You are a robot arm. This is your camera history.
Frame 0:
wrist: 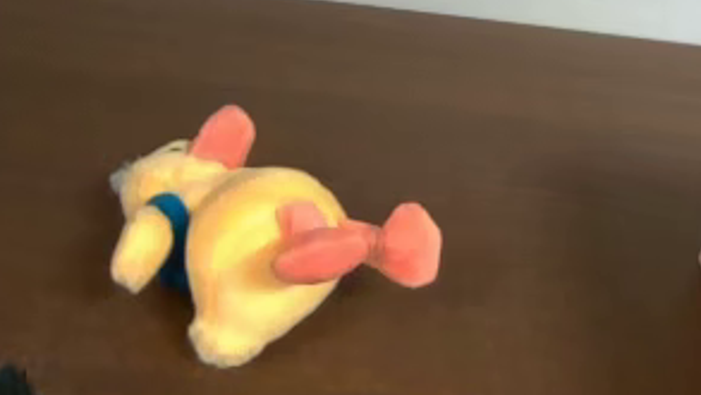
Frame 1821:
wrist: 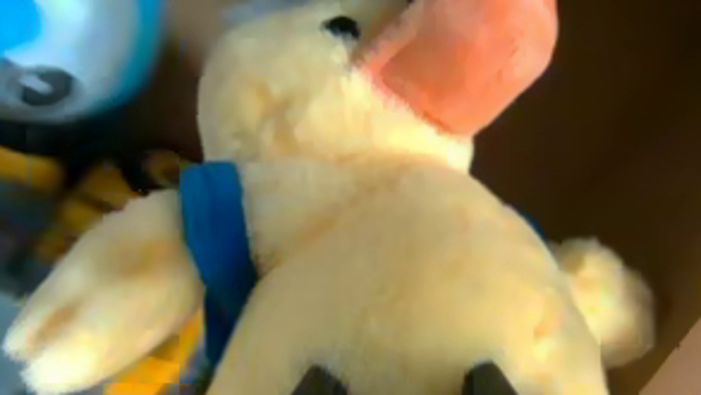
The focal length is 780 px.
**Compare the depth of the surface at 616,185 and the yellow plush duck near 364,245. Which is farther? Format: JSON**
{"answer": "surface at 616,185"}

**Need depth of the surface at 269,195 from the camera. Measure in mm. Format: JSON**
{"answer_mm": 113}

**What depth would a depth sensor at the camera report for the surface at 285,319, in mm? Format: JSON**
{"answer_mm": 95}

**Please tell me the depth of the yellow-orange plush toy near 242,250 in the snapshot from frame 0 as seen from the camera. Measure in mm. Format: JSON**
{"answer_mm": 300}

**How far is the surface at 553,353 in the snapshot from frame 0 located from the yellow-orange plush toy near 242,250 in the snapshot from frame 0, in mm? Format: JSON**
{"answer_mm": 139}

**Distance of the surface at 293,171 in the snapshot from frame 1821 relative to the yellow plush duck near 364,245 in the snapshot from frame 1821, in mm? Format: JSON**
{"answer_mm": 21}

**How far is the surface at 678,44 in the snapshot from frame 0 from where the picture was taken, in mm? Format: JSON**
{"answer_mm": 598}

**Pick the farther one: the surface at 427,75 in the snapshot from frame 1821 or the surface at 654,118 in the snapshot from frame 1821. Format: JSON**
{"answer": "surface at 654,118 in the snapshot from frame 1821"}

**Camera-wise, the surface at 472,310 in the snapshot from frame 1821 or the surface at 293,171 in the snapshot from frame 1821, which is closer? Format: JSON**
{"answer": "surface at 472,310 in the snapshot from frame 1821"}

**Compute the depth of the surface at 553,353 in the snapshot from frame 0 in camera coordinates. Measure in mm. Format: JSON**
{"answer_mm": 333}

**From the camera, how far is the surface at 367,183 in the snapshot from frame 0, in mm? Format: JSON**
{"answer_mm": 421}

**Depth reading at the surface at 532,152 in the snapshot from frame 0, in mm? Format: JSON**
{"answer_mm": 457}

